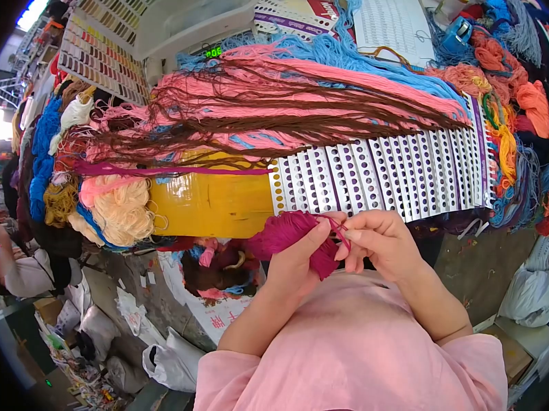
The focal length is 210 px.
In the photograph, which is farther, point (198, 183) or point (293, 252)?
point (198, 183)

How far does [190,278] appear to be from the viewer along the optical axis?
916mm

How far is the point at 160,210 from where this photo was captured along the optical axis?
1.446 ft

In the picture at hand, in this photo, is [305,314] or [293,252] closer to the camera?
[293,252]

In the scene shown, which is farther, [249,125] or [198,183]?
[198,183]

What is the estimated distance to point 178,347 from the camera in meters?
1.067

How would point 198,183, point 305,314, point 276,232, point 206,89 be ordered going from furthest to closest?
point 198,183
point 206,89
point 305,314
point 276,232

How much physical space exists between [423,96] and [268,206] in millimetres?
355

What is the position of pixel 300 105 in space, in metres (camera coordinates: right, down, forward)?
(0.041, -0.168, 0.323)

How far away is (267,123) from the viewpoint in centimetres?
34.0

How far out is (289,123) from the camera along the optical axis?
33.1cm

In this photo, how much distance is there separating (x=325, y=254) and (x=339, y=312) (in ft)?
0.333

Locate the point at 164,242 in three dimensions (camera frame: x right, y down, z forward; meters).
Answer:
(-0.322, 0.108, 0.553)

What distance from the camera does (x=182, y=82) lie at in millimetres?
331

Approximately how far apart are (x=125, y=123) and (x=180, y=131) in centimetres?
13.1

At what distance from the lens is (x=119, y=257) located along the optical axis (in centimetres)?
124.6

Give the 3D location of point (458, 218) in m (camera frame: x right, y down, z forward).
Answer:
(0.364, 0.028, 0.299)

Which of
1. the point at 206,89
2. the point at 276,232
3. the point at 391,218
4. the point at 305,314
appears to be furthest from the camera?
the point at 206,89

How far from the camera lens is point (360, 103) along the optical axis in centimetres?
28.9

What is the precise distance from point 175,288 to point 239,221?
99.8 cm

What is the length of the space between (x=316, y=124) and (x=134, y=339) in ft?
6.825

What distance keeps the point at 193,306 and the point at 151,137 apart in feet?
3.547

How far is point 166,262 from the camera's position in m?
1.121
